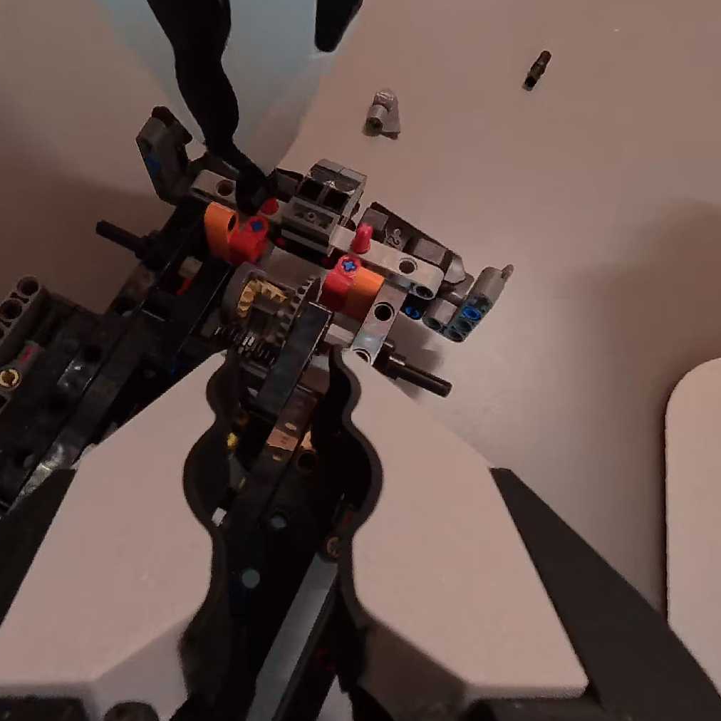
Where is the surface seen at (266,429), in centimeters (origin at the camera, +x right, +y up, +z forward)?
(-2.7, -2.0, 15.0)

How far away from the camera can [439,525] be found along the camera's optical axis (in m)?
0.084

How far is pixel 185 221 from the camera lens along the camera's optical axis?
0.171m

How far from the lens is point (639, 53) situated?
0.931ft

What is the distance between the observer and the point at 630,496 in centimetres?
21.0

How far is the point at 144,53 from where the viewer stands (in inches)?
5.17

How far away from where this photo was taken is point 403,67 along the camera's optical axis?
0.875 ft

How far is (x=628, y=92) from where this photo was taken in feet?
0.903

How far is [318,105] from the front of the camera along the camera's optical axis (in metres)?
0.255

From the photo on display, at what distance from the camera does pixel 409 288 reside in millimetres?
184
